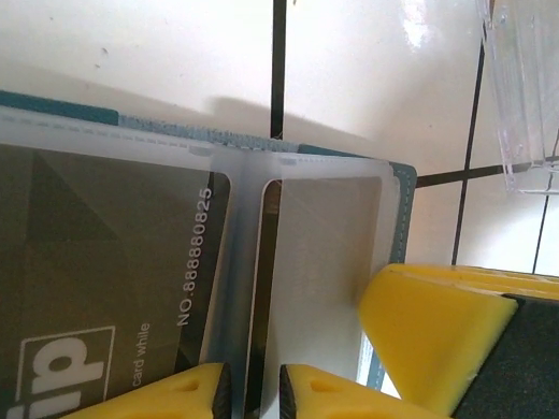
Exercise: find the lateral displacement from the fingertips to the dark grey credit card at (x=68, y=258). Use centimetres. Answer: 2.9 cm left or so.
